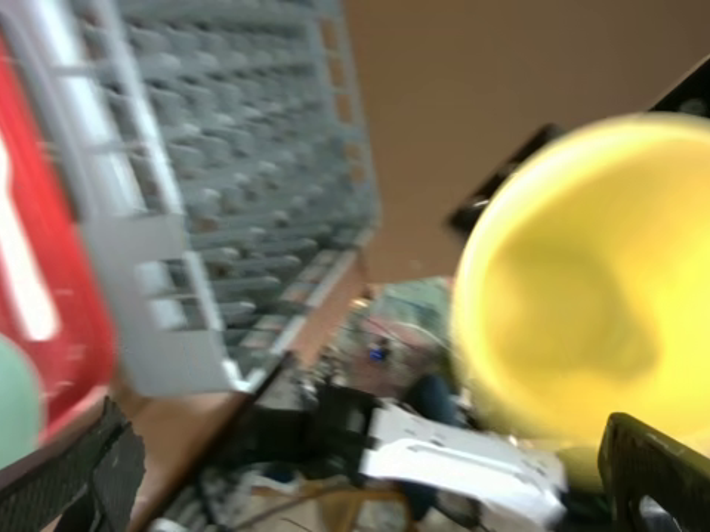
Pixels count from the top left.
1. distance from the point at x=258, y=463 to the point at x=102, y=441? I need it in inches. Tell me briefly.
They're about 18.7 inches apart.
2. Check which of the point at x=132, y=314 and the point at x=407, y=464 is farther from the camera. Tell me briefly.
I'd go with the point at x=407, y=464.
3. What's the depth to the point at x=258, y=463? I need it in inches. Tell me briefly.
The point at x=258, y=463 sits about 20.5 inches away.
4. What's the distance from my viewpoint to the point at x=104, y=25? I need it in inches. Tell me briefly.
11.8 inches from the camera.
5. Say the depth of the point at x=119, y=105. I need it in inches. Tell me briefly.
It's roughly 13.0 inches from the lens.
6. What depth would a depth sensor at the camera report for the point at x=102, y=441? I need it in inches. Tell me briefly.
3.3 inches, roughly.
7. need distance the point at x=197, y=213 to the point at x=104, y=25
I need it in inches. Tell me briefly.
Estimated: 8.1 inches.
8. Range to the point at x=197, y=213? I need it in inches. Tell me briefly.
Roughly 19.0 inches from the viewpoint.
